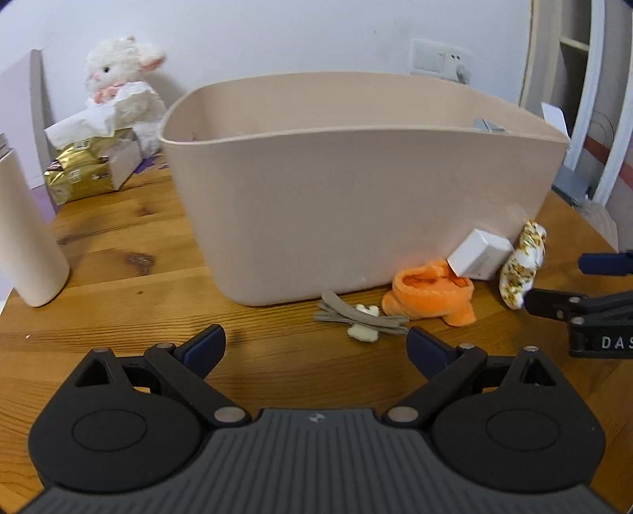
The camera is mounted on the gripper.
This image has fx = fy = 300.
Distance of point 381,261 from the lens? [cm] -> roughly 17 cm
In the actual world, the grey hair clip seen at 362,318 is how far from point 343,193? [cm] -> roughly 8 cm
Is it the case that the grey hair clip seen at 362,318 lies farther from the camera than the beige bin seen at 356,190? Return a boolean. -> true
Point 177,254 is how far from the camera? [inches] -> roughly 9 in
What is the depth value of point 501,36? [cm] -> roughly 48 cm
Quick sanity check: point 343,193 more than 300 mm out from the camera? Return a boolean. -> false
